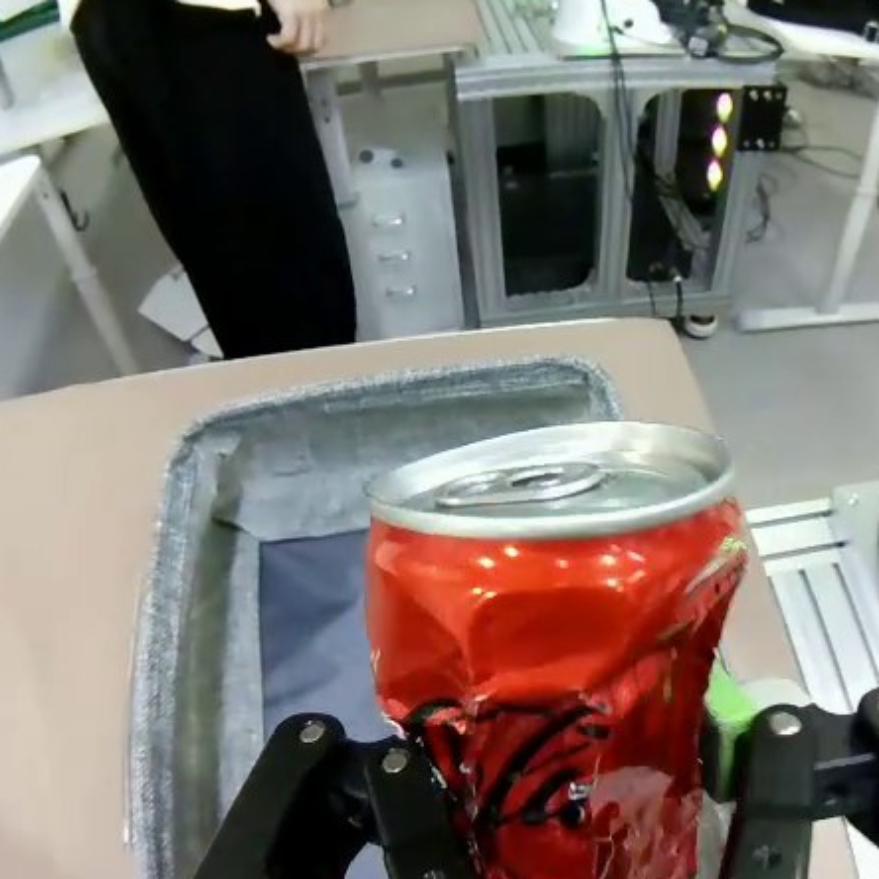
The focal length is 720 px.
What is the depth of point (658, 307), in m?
1.642
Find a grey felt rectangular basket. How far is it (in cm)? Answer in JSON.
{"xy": [274, 468], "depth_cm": 37.4}
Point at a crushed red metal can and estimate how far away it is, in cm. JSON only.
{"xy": [557, 569], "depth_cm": 10.3}
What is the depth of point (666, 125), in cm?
171.8
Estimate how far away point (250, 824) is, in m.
0.091
